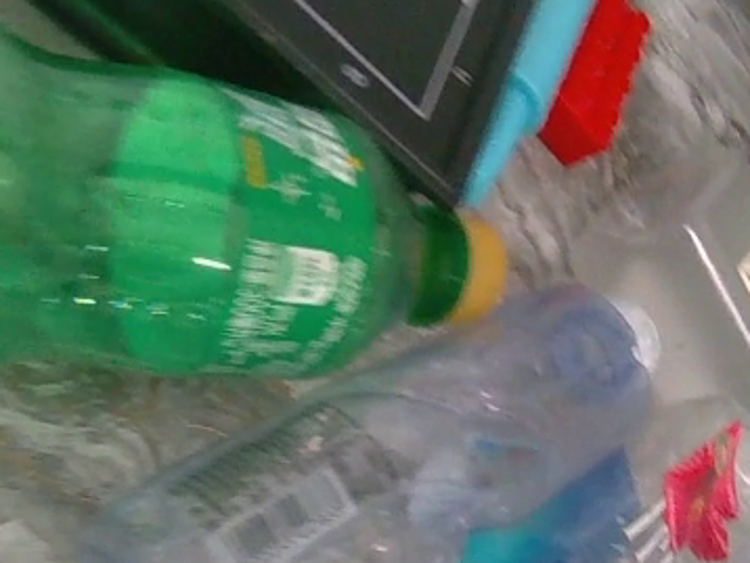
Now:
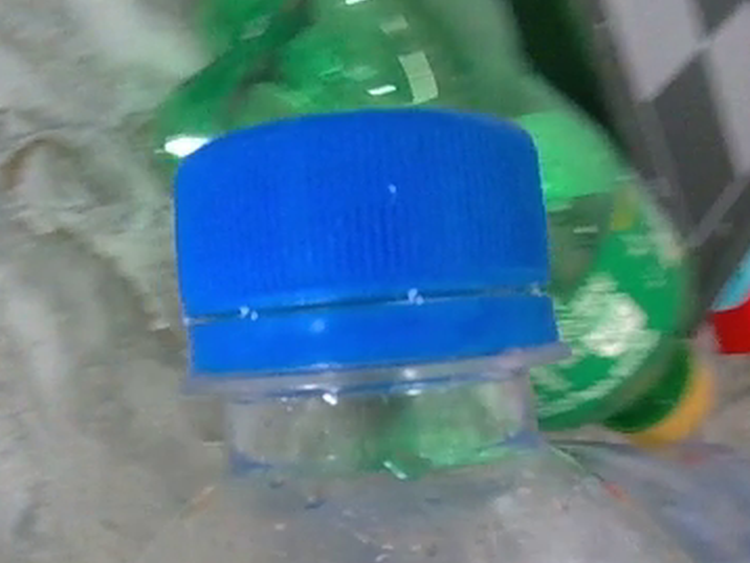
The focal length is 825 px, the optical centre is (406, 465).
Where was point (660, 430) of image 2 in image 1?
[468, 307]
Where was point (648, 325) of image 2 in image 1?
[342, 258]
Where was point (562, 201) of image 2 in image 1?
[174, 191]
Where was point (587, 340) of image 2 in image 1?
[285, 302]
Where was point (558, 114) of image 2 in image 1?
[135, 101]
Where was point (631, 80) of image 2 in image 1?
out of view
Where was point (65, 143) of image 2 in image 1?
out of view
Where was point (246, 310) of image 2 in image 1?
out of view
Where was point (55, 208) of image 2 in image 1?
out of view
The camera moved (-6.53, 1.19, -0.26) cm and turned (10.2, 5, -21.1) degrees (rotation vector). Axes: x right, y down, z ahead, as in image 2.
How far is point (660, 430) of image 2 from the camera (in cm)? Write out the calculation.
Same point in image 1: (468, 307)
Lens distortion: small
With the camera's turn undone = (468, 307) rotated by (-10.2, -5, 21.1) degrees = (422, 472)
Shift in x = 422 - 660 = -238 px
Pixels from centre = 422 - 406 = 16 px
Depth = (focal length * move right - pixels from centre * move ahead) / shift = (825 * (-6.53) - 16 * (-0.26)) / (-238) = (-5387.25 - (-4.16)) / (-238) = -5383.09 / (-238) = 22.6 cm
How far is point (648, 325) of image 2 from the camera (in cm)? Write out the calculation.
Same point in image 1: (342, 258)
Lens distortion: small
With the camera's turn undone = (342, 258) rotated by (-10.2, -5, 21.1) degrees = (324, 383)
Shift in x = 324 - 648 = -324 px
Pixels from centre = 324 - 406 = -82 px
Depth = (focal length * move right - pixels from centre * move ahead) / shift = (825 * (-6.53) - (-82) * (-0.26)) / (-324) = (-5387.25 - 21.32) / (-324) = -5408.57 / (-324) = 16.7 cm
